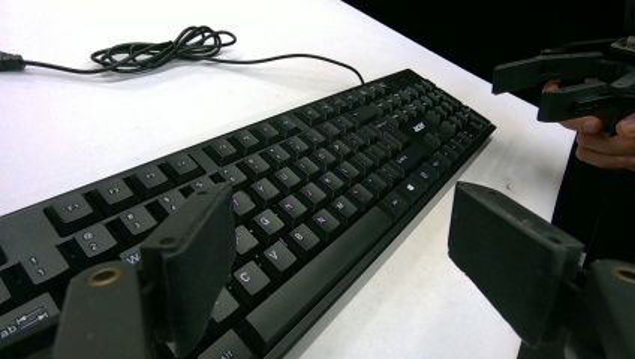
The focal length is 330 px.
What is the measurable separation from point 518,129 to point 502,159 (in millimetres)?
98

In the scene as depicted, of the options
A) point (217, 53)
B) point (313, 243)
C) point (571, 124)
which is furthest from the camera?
point (217, 53)

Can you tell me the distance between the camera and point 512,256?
7.4cm

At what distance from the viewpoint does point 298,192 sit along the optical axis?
20.3 cm

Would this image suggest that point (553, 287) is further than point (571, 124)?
No

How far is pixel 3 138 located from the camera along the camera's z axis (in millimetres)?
193

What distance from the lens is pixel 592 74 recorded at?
279 mm

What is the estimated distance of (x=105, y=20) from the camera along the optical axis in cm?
32.1

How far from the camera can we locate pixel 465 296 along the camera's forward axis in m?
0.208

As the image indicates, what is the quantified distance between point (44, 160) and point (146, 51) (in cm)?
13.5

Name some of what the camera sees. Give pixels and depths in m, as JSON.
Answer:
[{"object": "keys", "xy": [300, 172], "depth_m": 0.215}]

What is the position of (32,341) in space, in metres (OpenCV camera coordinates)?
(-0.102, 0.058, 0.116)

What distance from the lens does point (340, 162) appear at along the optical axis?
23.9 cm

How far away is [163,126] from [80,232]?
11.4 cm

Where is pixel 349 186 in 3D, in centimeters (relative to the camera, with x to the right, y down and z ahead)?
(2.2, 0.4, 22.5)

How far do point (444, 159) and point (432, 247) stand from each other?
0.290 feet

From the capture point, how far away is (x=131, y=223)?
154mm

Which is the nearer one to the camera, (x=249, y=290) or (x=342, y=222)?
(x=249, y=290)
